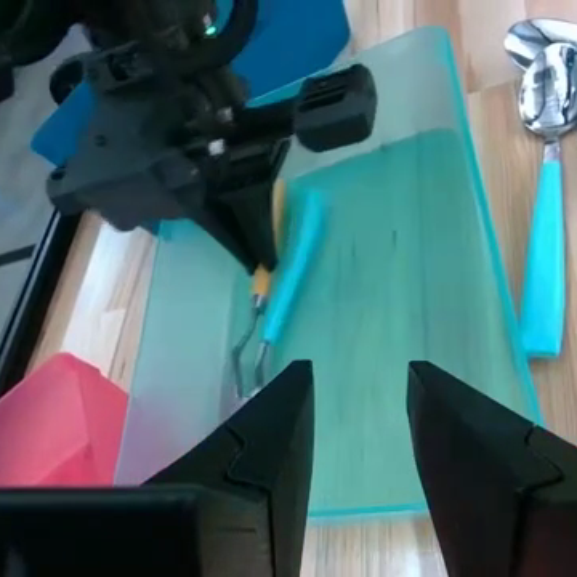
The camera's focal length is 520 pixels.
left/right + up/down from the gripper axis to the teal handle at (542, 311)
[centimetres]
right: 9.9cm; down: 3.7cm
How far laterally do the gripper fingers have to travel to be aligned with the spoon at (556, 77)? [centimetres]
right: 13.0cm
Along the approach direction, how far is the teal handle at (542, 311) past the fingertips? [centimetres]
roughly 13.2cm
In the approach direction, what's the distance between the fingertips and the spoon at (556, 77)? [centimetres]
roughly 22.5cm
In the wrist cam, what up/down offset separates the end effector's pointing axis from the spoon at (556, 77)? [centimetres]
up: 7.1cm
